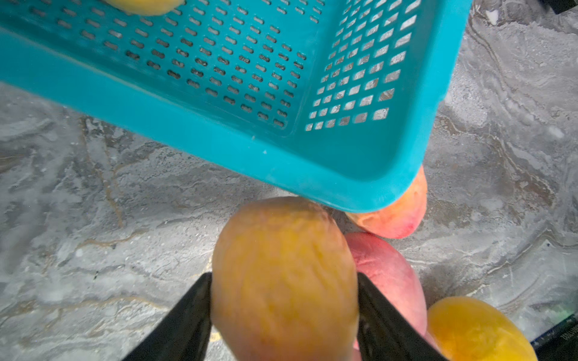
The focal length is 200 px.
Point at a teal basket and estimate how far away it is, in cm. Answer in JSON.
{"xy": [296, 91], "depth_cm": 18.4}
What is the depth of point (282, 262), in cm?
7.4
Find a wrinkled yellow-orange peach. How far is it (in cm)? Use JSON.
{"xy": [286, 307], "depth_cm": 6.8}
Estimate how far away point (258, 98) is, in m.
0.175
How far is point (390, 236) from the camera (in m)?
0.145
